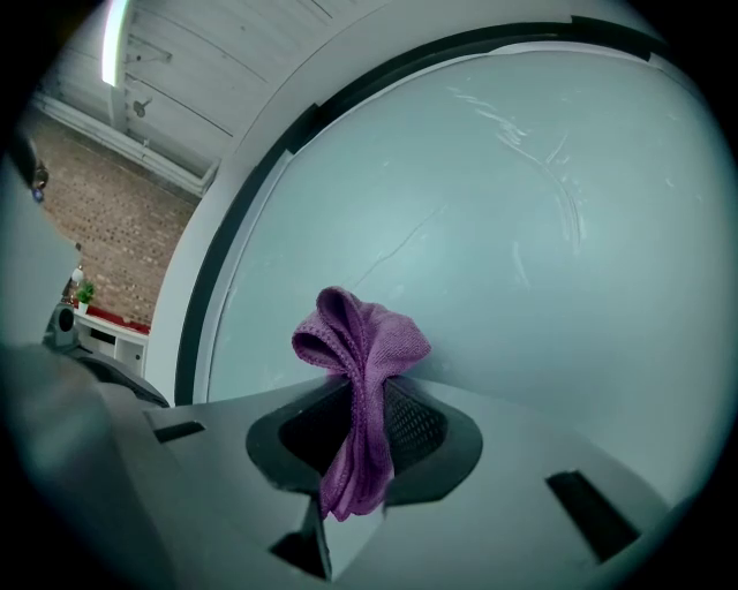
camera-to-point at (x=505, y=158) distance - 115 millimeters
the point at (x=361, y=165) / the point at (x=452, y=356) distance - 302 millimeters
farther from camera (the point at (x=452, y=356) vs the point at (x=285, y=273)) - the point at (x=285, y=273)
